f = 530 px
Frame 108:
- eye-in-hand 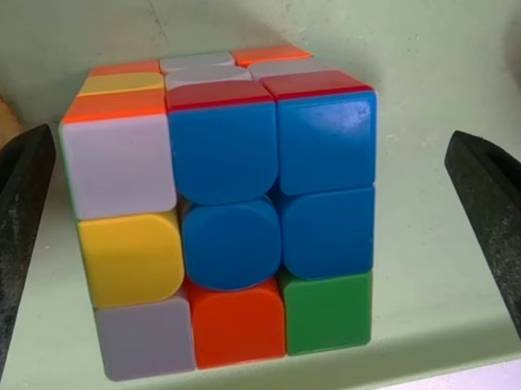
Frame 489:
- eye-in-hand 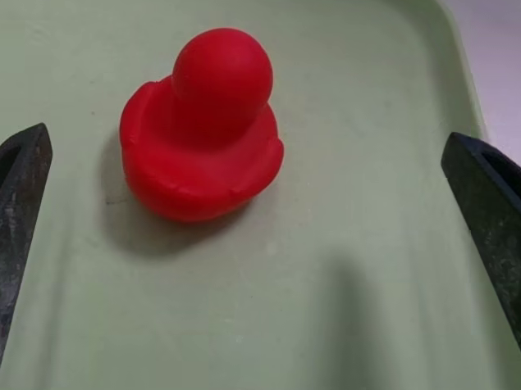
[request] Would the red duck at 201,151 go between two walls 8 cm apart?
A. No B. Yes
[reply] B
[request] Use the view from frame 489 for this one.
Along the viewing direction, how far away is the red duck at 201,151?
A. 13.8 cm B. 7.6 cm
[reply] A
